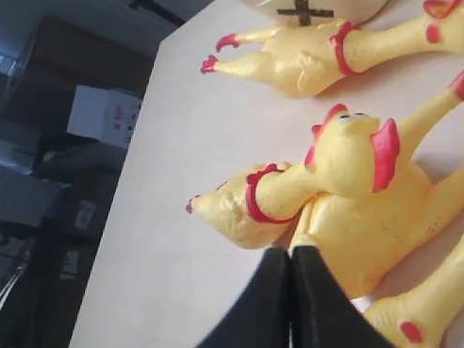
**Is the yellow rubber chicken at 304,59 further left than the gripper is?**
no

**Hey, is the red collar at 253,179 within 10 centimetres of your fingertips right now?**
no

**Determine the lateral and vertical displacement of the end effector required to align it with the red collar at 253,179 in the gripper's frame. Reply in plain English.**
To line the gripper up with the red collar at 253,179 in its own frame, it should move 2.8 centimetres left and 8.2 centimetres down.

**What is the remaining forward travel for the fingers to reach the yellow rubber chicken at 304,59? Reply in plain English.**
The fingertips would come level with the yellow rubber chicken at 304,59 after a forward move of 34.4 centimetres.

